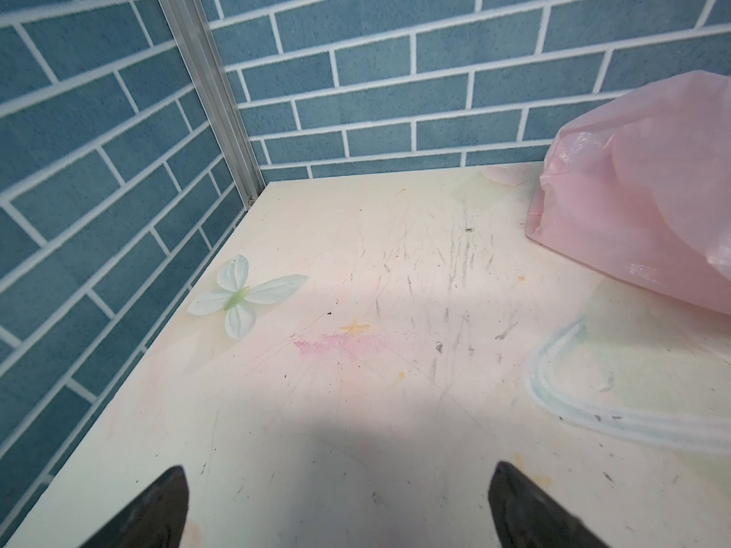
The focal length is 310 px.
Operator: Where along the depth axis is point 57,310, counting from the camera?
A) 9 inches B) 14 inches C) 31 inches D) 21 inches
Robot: A) 9 inches
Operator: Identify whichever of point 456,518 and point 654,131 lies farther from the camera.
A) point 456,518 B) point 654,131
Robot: B) point 654,131
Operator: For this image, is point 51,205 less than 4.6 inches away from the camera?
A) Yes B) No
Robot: B) No
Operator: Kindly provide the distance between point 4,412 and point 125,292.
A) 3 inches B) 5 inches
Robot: B) 5 inches
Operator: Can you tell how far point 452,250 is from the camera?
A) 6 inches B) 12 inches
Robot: B) 12 inches
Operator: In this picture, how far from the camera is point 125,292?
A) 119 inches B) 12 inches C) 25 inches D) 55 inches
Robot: B) 12 inches
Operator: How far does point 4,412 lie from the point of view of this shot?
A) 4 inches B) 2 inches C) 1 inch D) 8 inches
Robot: D) 8 inches
